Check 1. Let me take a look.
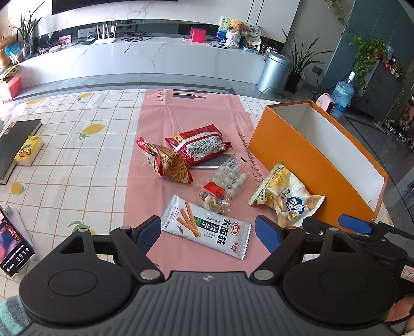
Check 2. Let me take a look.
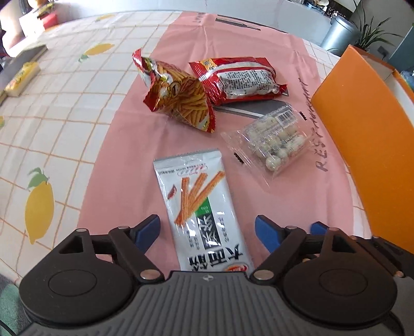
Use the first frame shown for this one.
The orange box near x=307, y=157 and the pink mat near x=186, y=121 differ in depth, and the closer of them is the orange box.
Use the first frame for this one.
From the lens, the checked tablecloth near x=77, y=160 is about 12.6 inches away.
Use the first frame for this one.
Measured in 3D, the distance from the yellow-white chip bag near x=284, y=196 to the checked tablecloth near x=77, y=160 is 15.6 inches.
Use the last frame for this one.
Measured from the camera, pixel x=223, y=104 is 8.6 inches away.
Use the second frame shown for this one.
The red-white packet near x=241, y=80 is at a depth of 8.2 inches.
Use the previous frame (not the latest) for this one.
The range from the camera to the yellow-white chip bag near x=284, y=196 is 12.3 inches.
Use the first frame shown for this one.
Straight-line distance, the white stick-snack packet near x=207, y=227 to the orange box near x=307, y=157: 8.3 inches.
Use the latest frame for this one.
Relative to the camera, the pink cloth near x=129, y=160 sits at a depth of 6.9 inches.
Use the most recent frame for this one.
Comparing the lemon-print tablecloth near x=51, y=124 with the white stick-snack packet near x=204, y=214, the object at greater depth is the lemon-print tablecloth.
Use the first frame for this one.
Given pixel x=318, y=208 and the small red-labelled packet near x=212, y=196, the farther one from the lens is pixel x=318, y=208.
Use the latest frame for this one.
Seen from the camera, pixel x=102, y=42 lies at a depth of 10.1 inches.
